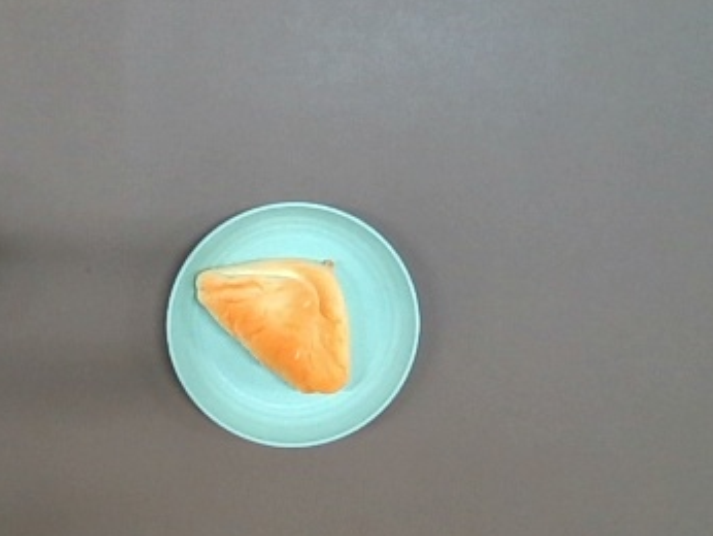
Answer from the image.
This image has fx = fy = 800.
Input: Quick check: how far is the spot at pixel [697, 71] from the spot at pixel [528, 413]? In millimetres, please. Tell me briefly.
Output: The spot at pixel [697, 71] and the spot at pixel [528, 413] are 302 mm apart.
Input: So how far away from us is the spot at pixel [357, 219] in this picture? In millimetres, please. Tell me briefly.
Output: The spot at pixel [357, 219] appears at a camera distance of 621 mm.
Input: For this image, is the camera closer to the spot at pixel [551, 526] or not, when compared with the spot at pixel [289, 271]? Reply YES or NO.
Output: NO
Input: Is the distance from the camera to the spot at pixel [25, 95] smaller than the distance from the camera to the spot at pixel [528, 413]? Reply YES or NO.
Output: YES
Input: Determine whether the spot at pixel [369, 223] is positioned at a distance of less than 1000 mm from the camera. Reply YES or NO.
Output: YES
